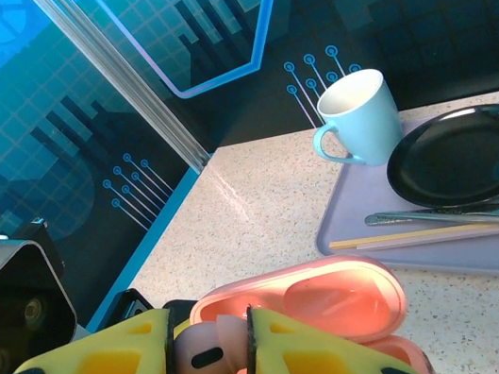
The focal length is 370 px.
If the light blue mug at pixel (357, 109) is nudged a bit to the right in the camera view, does the horizontal gap between it and the pink earbud at pixel (210, 349) shrink? No.
Using a depth slice that isolates whichever of the pink earbud at pixel (210, 349) and the light blue mug at pixel (357, 109) is nearer, would the slice contain the light blue mug at pixel (357, 109)? No.
After a pan to centre the light blue mug at pixel (357, 109) that stops halfway, on which side of centre does the light blue mug at pixel (357, 109) remain, left or right? Right.
If the robot grabbed the pink earbud at pixel (210, 349) when it meant to grab the wooden chopstick at pixel (445, 233), did it err to the right or left? Left.
With only the camera's flash lighting them and equally reflective surfaces, which should I tell someone will look brighter, the pink earbud at pixel (210, 349) or the metal utensil at pixel (490, 212)? The pink earbud.
